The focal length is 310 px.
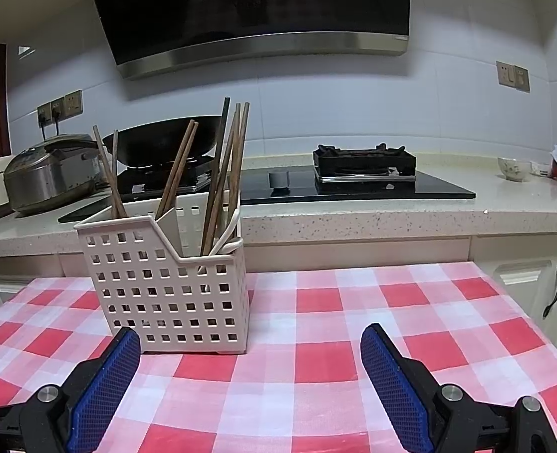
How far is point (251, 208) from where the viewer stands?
1.513 feet

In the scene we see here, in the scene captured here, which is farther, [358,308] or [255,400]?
[358,308]

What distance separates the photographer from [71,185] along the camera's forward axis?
756 mm

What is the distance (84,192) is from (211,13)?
665mm

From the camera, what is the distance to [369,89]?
901 millimetres

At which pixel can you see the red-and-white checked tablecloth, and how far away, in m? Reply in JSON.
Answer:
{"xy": [299, 419], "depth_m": 0.202}

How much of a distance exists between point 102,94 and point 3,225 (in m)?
0.59

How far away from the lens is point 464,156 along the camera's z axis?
3.037 ft

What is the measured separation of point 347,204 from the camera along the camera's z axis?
453 mm

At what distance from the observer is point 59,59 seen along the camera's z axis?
881 millimetres

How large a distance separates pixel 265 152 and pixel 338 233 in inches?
24.94

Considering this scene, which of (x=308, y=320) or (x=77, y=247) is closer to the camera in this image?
(x=308, y=320)

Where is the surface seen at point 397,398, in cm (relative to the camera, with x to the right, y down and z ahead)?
(3.7, 5.1, 7.8)

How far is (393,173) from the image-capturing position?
2.006ft

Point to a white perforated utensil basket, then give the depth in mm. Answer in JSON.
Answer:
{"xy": [170, 289], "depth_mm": 261}

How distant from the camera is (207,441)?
0.18 meters

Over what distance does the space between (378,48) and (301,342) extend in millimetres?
866

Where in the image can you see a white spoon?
[230,228]

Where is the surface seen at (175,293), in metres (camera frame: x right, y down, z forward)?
(-0.091, 0.059, 0.259)

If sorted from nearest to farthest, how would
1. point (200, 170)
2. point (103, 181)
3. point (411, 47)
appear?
point (200, 170) < point (411, 47) < point (103, 181)
